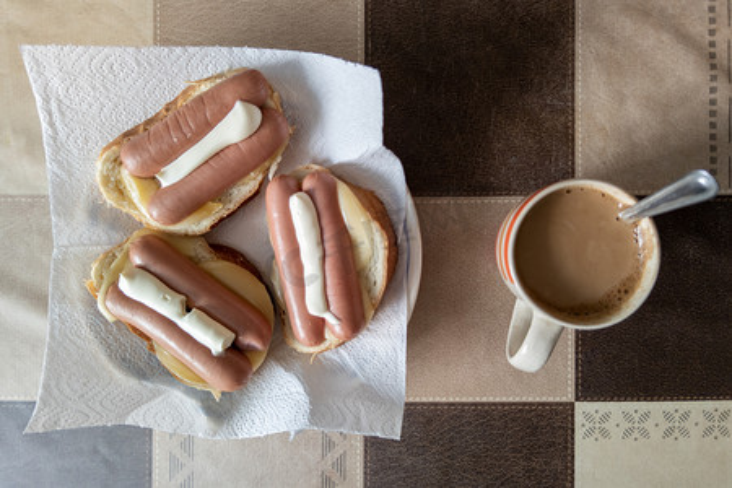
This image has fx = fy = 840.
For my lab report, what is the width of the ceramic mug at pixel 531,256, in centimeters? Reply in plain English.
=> The ceramic mug at pixel 531,256 is approximately 8.9 cm in width.
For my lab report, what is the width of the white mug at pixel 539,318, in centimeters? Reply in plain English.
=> The white mug at pixel 539,318 is approximately 8.2 cm in width.
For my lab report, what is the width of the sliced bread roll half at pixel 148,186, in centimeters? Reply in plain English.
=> The sliced bread roll half at pixel 148,186 is approximately 7.6 cm in width.
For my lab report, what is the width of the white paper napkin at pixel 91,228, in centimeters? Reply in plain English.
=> The white paper napkin at pixel 91,228 is approximately 22.9 cm in width.
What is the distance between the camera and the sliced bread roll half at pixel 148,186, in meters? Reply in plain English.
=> The camera sees the sliced bread roll half at pixel 148,186 at a depth of 0.502 m.
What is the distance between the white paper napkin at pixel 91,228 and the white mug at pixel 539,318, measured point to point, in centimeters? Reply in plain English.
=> The direct distance between the white paper napkin at pixel 91,228 and the white mug at pixel 539,318 works out to 27.7 cm.
